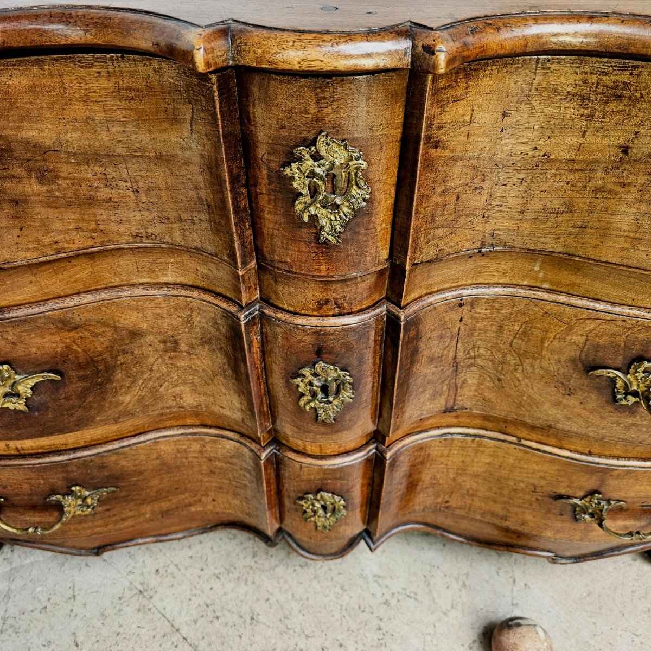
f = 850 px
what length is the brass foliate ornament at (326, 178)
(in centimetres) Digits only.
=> 11.3
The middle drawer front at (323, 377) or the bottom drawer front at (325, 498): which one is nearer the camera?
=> middle drawer front
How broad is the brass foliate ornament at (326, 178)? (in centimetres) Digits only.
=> 7.3
